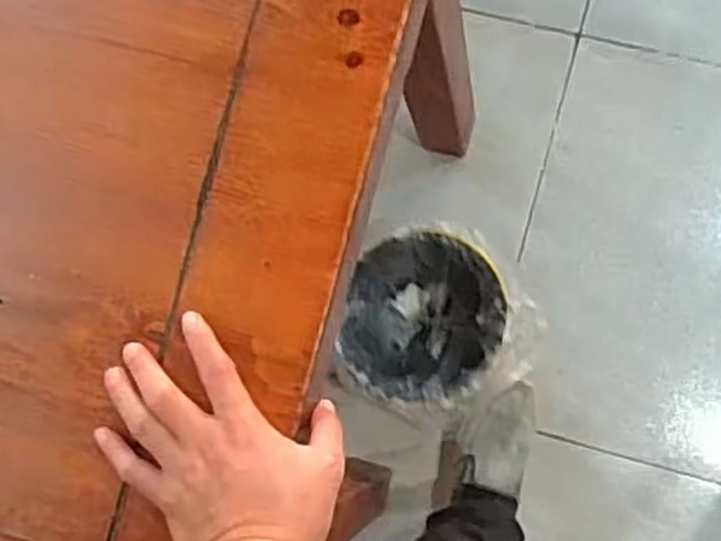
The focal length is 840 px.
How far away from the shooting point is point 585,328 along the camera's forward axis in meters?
1.232

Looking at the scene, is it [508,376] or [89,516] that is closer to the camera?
[89,516]

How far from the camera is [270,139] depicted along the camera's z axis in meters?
0.558

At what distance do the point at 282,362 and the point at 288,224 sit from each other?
0.288 feet

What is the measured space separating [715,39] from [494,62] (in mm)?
339

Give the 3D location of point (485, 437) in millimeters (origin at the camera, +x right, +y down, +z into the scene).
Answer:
(170, 227, 1120)

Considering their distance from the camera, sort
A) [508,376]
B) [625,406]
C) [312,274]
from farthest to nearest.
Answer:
[625,406] > [508,376] > [312,274]

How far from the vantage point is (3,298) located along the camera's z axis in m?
0.582

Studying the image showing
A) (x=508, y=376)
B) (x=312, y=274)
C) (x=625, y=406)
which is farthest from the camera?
(x=625, y=406)

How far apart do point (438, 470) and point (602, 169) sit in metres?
0.520

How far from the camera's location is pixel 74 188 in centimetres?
58.3

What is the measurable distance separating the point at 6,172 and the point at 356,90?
24.5 centimetres

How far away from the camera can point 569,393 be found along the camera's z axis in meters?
1.221

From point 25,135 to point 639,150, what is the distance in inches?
36.46

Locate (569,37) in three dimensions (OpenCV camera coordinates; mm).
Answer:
(320, -355, 1281)

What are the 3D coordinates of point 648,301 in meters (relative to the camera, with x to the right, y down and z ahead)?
(0.428, 0.046, 1.218)

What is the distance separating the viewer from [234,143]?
563mm

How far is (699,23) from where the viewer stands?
127.5 cm

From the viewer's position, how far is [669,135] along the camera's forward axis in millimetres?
1244

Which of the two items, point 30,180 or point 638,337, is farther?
point 638,337

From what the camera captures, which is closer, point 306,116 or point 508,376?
point 306,116

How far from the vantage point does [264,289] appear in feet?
1.781

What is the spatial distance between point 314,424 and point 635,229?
2.779ft
